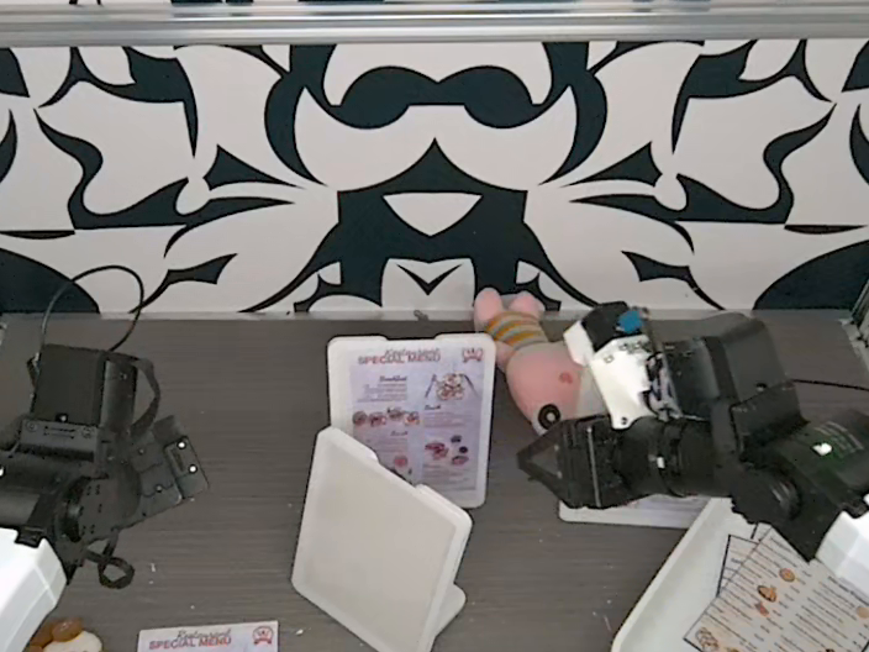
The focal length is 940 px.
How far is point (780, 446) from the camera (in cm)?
54.8
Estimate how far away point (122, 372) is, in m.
0.619
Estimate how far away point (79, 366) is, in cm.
59.2
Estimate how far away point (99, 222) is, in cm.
116.7
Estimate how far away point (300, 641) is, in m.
0.948
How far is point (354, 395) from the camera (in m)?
0.949
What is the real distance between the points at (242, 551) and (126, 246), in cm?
45.0
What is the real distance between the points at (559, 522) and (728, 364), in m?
0.481
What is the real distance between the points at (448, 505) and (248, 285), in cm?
55.4
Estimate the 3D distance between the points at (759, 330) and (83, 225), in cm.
84.9
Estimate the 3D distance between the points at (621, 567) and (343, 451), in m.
0.355
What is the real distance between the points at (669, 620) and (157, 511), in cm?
53.2
